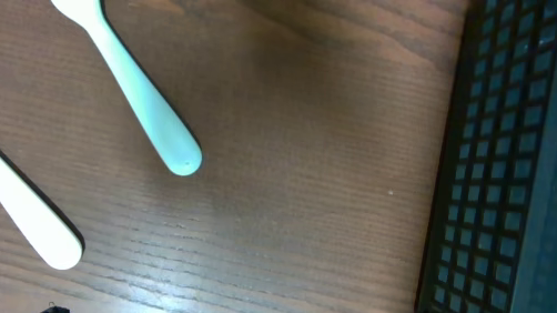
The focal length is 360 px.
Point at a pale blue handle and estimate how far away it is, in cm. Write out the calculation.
Position in the image: (172, 139)
Opposite edges: (95, 25), (193, 172)
Span in the image = sqrt((193 - 95)^2 + (172 - 25)^2) = 177 px
Physical span: about 10.2 cm
Depth = focal length * physical span / span in the image = 360 * 10.2 / 177 = 20.7 cm
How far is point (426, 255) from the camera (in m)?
0.235
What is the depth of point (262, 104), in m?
0.223
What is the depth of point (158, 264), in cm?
22.2
